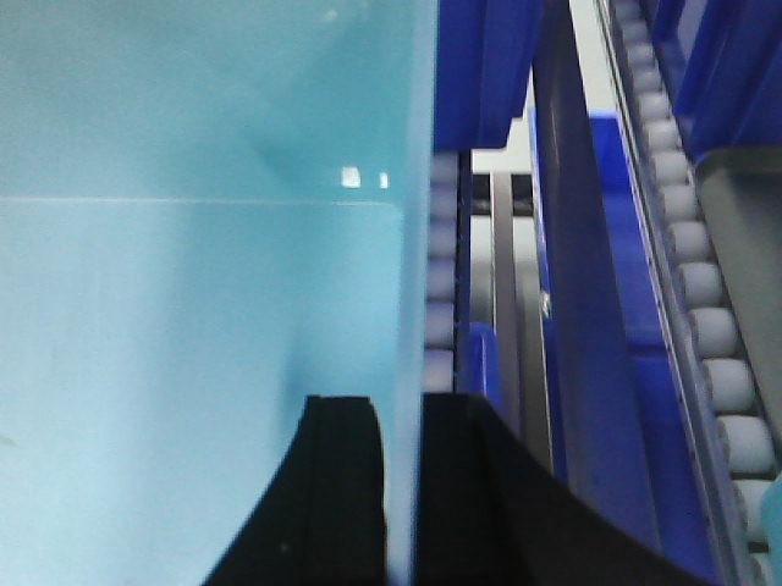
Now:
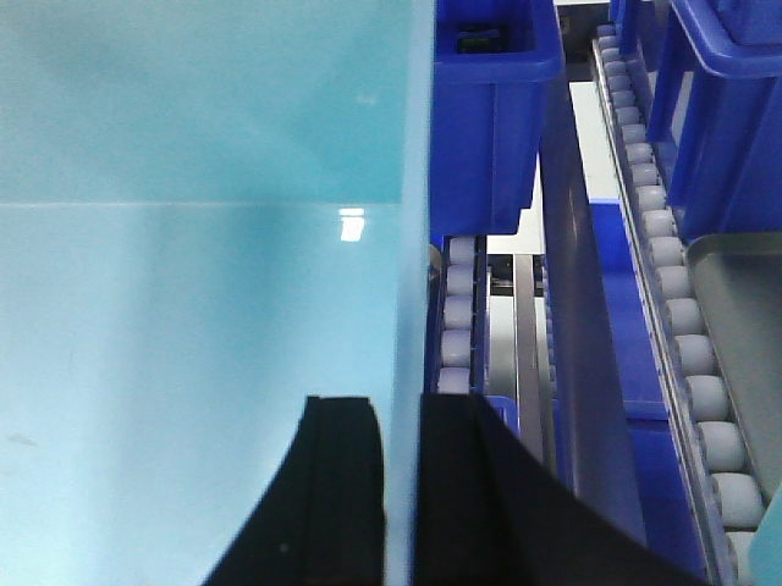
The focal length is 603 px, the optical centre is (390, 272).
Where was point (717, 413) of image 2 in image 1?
[725, 349]
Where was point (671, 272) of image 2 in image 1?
[676, 192]
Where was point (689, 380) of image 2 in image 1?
[695, 313]
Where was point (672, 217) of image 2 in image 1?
[677, 130]
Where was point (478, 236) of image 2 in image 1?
[462, 152]
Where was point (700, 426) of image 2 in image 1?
[706, 364]
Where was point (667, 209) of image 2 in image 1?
[671, 120]
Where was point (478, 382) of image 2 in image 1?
[462, 318]
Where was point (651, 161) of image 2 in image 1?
[654, 64]
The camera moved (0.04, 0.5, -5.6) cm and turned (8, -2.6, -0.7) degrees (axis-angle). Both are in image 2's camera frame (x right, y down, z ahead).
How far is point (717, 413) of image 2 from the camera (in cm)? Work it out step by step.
Same point in image 1: (725, 349)
Lens distortion: small
With the camera's turn undone = (725, 349) rotated by (-8, 2.6, 0.7) degrees = (771, 445)
Disparity in x = 771 − 717 = 54 px
Pixels from centre = 771 − 390 = 381 px
Depth = (focal length × move right − pixels from centre × move ahead) ÷ disparity = (603 × 0.04 − 381 × (-5.6)) ÷ 54 = (24.12 − (-2133.6)) ÷ 54 = 2157.72 ÷ 54 = 40.0 cm
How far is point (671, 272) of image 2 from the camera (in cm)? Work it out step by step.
Same point in image 1: (676, 192)
Lens distortion: small
With the camera's turn undone = (676, 192) rotated by (-8, 2.6, 0.7) degrees = (708, 280)
Disparity in x = 708 − 671 = 37 px
Pixels from centre = 708 − 390 = 318 px
Depth = (focal length × move right − pixels from centre × move ahead) ÷ disparity = (603 × 0.04 − 318 × (-5.6)) ÷ 37 = (24.12 − (-1780.8)) ÷ 37 = 1804.92 ÷ 37 = 48.8 cm
